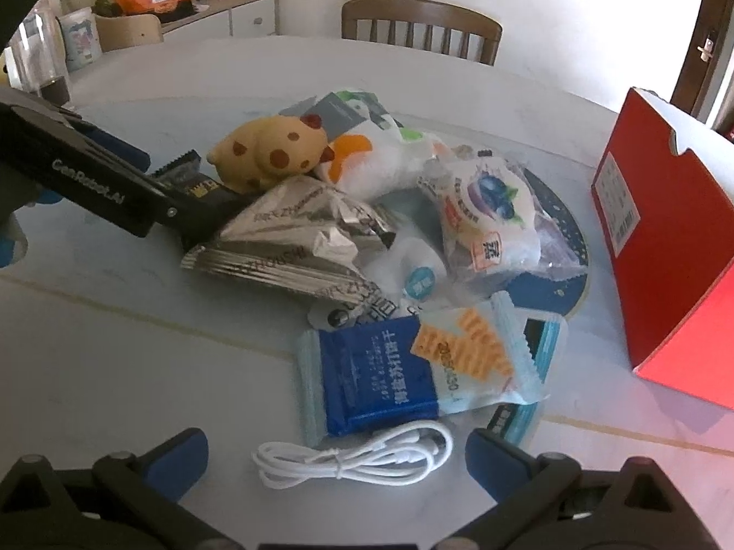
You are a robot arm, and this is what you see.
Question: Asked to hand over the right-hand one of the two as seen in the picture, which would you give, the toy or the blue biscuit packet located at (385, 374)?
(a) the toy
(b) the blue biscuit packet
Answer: b

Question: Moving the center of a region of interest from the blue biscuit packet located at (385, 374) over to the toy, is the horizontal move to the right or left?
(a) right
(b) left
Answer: b

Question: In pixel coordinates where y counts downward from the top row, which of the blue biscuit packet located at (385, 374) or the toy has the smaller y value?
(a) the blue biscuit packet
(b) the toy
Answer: b

